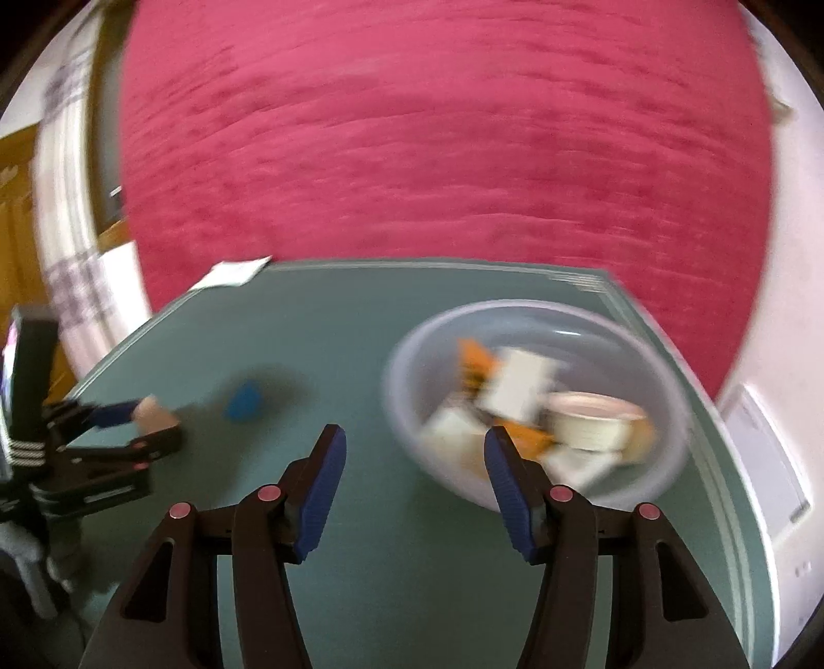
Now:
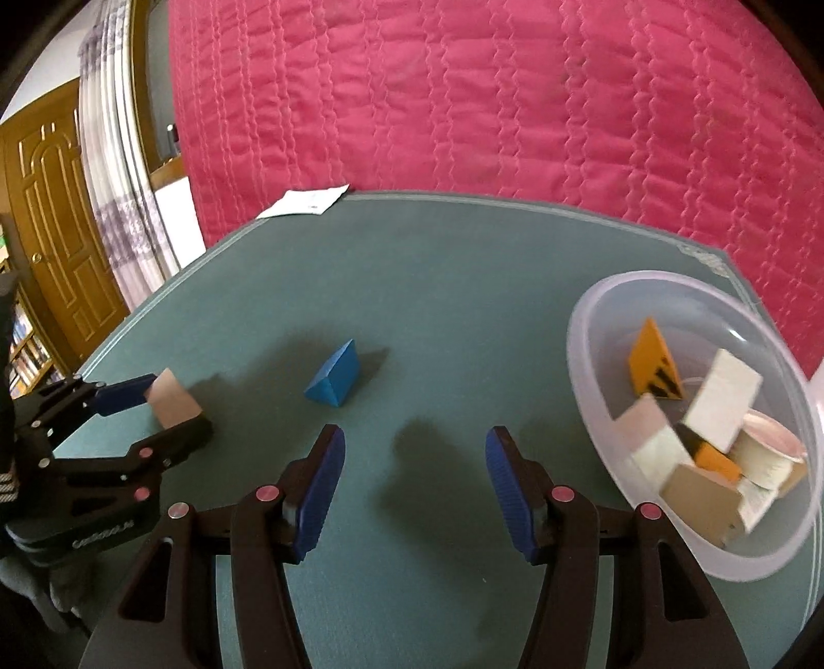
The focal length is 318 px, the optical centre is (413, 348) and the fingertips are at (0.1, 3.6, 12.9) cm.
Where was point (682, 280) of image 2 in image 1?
[518, 304]
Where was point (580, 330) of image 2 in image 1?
[400, 357]
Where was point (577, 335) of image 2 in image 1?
[397, 360]
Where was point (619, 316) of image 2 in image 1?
[451, 342]
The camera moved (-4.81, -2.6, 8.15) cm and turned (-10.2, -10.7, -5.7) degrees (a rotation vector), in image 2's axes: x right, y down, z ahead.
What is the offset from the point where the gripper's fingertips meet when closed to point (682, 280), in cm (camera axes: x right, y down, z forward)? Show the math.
Match in image 1: (518, 304)
Lens distortion: too large to triangulate
Estimated depth ≈ 17.9 cm
Right of the camera ≈ 21.2 cm
Down from the camera ≈ -5.4 cm
Offset = (right, down, depth) − fingertips = (21.2, -5.4, 17.9) − (0.1, 3.6, 12.9) = (21.1, -9.0, 5.0) cm
Between the fingers? no
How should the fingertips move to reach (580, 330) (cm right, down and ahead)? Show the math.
Match in image 1: (400, 357)
Lens distortion: too large to triangulate
Estimated depth ≈ 15.1 cm
Right of the camera ≈ 8.8 cm
Down from the camera ≈ -0.9 cm
Offset = (right, down, depth) − fingertips = (8.8, -0.9, 15.1) − (0.1, 3.6, 12.9) = (8.7, -4.5, 2.2) cm
Between the fingers? no
